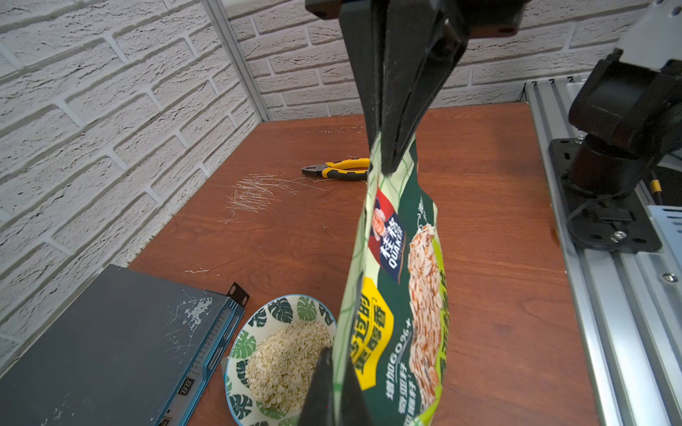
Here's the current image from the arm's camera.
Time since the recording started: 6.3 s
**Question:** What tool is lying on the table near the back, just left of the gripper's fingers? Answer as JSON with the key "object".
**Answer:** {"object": "pliers"}

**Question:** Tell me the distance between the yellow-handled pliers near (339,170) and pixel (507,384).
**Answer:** about 38.5 cm

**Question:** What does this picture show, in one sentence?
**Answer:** A black gripper holds up a green Quaker bag above a wooden table with a bowl of oats and a few other things on it.

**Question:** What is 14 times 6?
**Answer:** 14 times 6 is 84.

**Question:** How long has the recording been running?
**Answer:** The recording has been running for 6.3 seconds.

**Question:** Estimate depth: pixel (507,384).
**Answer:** about 22.7 cm

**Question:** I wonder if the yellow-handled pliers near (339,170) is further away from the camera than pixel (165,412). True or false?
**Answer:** true

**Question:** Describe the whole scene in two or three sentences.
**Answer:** A black gripper is holding a green Quaker bag by its top over a brown wooden table. On the table are a leaf-patterned bowl of oats, a flat dark grey device, yellow and black pliers and some scattered thin pale strands. White brick walls stand behind the table, and a metal frame with a black robot part is on the right.

